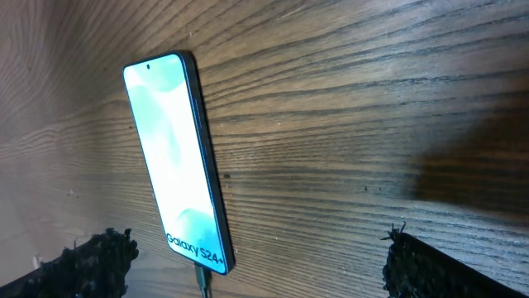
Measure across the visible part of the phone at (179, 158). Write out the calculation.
Actual size: about 15.5 cm
Edge pixels: (156, 56), (204, 265)
Apparent size = sqrt((204 - 156)^2 + (265 - 56)^2) = 214 px
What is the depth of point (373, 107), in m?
0.110
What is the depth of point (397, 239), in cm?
9.2
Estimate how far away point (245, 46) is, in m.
0.138
